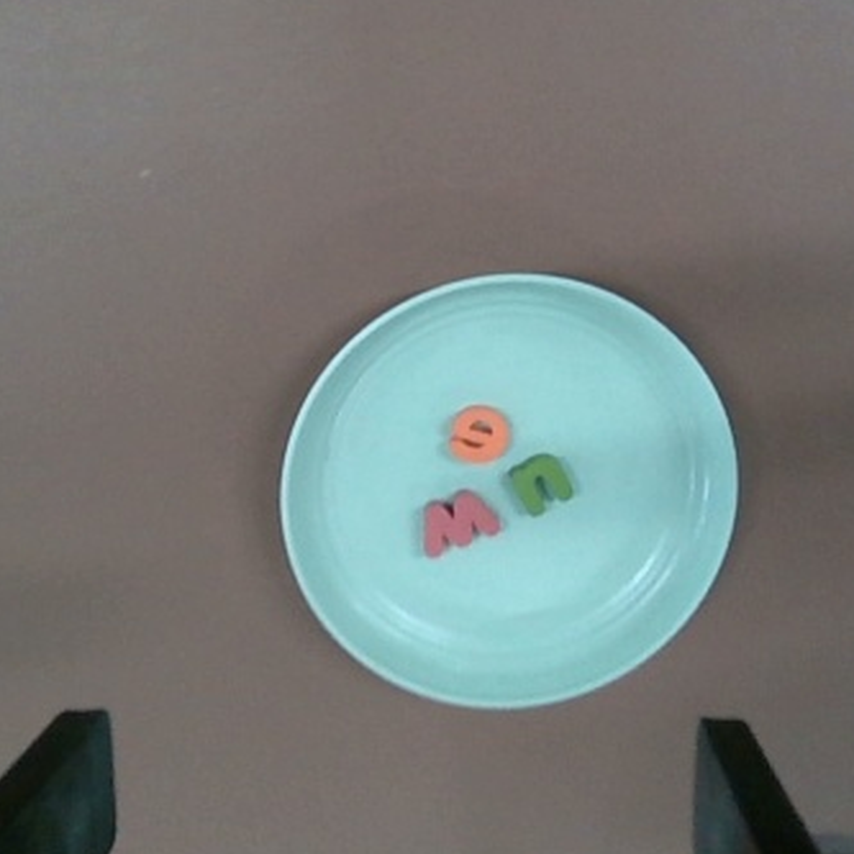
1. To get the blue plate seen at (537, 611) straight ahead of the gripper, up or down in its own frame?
down
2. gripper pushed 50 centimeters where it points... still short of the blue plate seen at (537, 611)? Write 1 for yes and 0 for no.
0
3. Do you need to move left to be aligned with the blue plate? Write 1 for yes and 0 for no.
0
